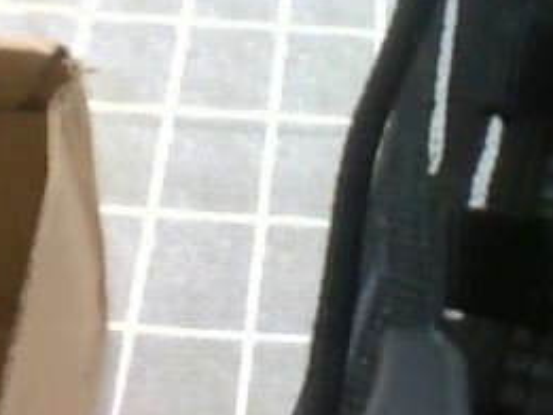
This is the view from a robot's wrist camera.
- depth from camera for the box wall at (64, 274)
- 325 millimeters
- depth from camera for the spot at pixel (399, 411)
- 100 millimeters
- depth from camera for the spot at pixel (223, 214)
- 460 millimeters
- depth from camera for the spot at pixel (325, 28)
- 518 millimeters
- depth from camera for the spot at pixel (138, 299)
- 438 millimeters
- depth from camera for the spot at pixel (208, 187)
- 467 millimeters
